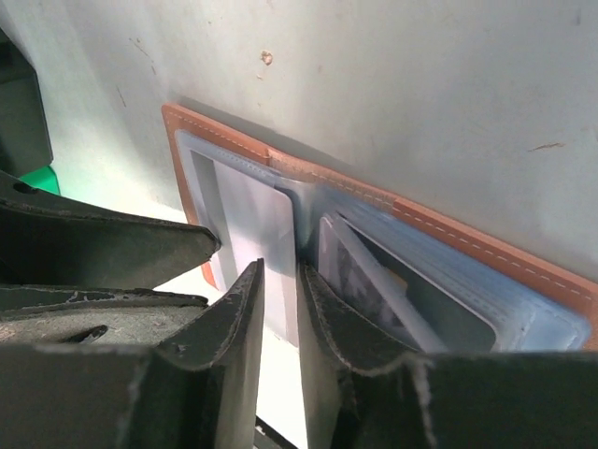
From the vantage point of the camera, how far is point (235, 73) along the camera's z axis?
0.405ft

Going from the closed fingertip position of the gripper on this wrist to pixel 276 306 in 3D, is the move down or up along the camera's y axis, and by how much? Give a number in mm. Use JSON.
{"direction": "down", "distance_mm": 19}

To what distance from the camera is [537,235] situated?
0.281ft

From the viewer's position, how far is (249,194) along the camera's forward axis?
142 mm

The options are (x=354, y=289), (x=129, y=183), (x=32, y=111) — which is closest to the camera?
(x=354, y=289)

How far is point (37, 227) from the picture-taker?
0.506 ft

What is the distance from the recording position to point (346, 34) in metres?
0.093

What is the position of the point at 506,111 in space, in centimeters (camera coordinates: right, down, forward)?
(4.0, -2.1, 7.8)

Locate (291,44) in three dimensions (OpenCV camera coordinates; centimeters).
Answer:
(-0.2, -4.7, 10.4)

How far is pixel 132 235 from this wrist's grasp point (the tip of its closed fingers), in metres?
0.064

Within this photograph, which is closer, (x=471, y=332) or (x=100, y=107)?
(x=471, y=332)

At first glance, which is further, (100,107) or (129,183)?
(129,183)

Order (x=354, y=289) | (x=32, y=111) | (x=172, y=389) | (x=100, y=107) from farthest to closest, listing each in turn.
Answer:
(x=32, y=111) → (x=100, y=107) → (x=354, y=289) → (x=172, y=389)

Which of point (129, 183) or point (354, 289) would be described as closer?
point (354, 289)

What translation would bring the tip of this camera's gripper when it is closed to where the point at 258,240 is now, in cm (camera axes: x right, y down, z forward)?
(-0.9, -1.1, 0.7)

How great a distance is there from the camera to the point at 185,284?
0.254m

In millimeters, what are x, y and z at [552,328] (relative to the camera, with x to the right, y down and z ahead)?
(55, 23, 89)

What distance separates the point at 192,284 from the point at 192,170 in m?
0.106

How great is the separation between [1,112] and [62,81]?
60mm

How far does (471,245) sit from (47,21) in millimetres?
227

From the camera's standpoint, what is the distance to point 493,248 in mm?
93

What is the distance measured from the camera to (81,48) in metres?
0.188

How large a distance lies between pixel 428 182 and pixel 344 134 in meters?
0.026

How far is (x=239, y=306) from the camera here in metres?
0.098

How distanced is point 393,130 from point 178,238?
10.4 centimetres

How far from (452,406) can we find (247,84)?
0.112 meters

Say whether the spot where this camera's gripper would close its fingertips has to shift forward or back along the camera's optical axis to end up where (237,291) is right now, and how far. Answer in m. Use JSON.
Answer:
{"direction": "back", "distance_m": 0.040}
